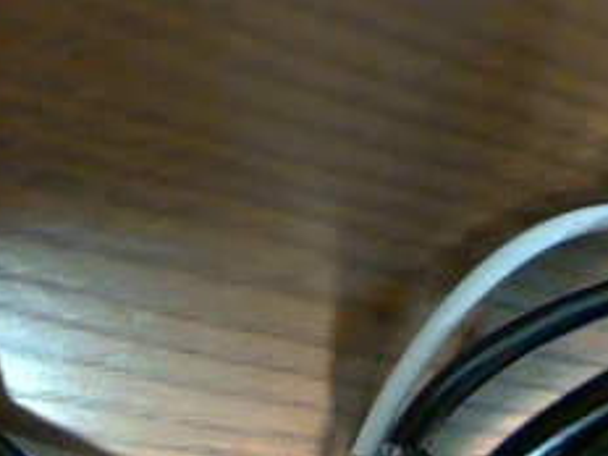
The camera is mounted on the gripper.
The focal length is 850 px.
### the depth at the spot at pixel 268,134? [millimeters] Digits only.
90

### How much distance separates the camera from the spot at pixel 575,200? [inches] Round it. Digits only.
4

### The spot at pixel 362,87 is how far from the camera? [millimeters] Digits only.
91

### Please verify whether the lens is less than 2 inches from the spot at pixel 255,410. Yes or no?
No.

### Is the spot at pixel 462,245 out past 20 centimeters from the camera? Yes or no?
No.

